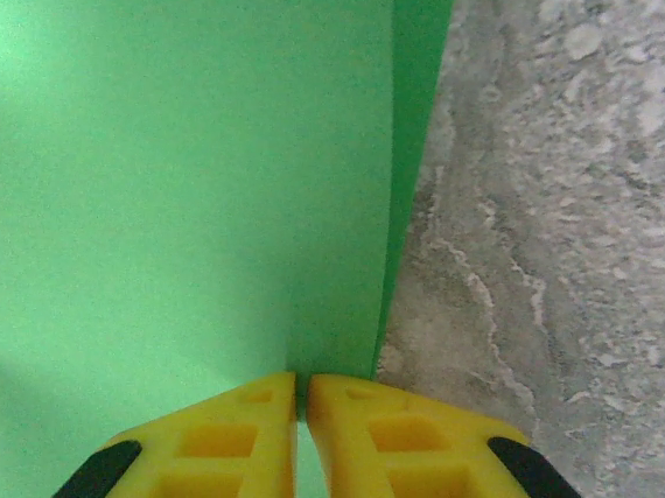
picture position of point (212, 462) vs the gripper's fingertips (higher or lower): lower
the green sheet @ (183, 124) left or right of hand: left
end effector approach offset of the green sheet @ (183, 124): 0.005 m
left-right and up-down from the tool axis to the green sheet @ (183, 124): left: 0.022 m, then up: 0.054 m
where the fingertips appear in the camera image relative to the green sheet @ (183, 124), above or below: below
